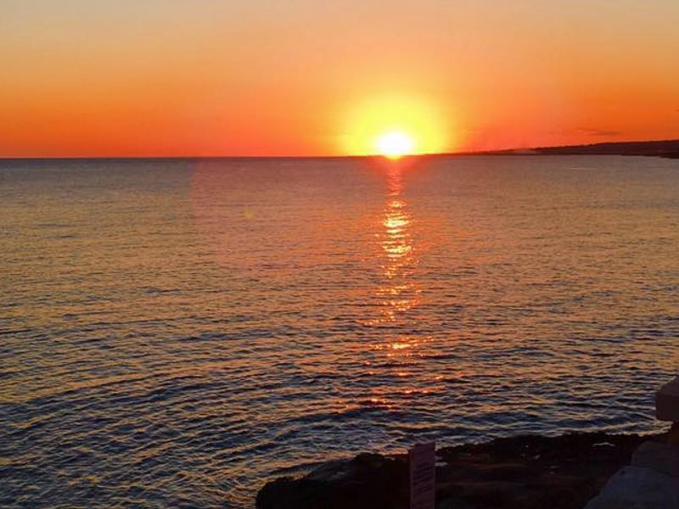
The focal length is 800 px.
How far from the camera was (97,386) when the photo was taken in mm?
27726

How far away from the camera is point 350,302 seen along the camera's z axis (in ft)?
140

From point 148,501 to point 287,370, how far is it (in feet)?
35.6

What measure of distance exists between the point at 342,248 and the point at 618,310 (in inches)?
1269

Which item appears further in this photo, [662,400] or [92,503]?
[92,503]

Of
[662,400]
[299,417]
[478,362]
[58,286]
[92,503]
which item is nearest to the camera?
[662,400]

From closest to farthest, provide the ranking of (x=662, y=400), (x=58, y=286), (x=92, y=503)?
(x=662, y=400) → (x=92, y=503) → (x=58, y=286)

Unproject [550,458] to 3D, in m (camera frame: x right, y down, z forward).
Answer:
(5.13, 4.96, 19.59)

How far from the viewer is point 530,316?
124 feet

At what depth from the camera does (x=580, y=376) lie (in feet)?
91.3

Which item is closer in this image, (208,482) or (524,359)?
(208,482)

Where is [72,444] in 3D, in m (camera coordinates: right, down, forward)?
(-7.59, 5.40, 22.80)

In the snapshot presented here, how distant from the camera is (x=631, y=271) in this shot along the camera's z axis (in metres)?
51.1

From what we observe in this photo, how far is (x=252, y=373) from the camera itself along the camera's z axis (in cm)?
2910

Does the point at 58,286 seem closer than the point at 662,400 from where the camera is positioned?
No

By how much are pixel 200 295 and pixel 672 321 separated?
78.9ft

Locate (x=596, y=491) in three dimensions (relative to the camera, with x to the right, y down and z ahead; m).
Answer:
(4.83, 4.47, 15.17)

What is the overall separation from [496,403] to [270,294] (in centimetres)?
2118

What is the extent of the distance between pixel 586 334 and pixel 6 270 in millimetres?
39240

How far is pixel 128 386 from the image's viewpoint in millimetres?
27751

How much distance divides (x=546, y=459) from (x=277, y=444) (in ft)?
24.6

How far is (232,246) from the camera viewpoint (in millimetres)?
69424

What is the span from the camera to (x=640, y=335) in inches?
1314
